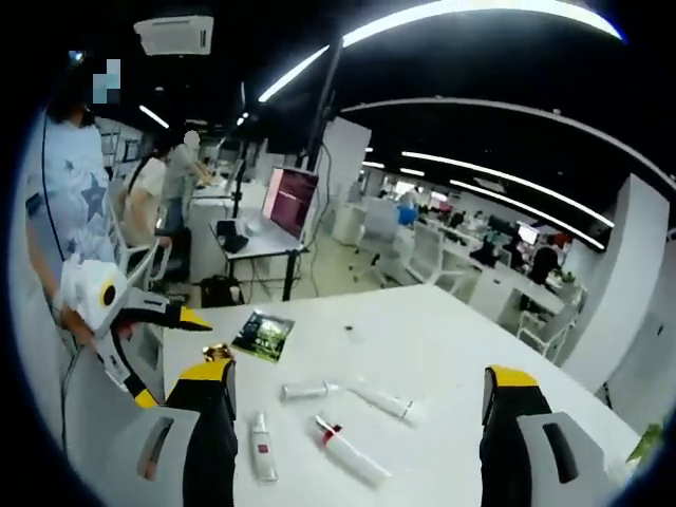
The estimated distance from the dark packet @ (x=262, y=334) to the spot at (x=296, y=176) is 0.53 m.
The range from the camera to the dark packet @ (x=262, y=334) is 0.48 m.
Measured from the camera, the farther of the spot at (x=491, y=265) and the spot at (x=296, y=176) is the spot at (x=491, y=265).
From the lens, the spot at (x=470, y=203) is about 4.88 m away.
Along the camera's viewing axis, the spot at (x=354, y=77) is 2.44 m out.
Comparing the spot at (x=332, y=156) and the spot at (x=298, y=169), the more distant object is the spot at (x=332, y=156).
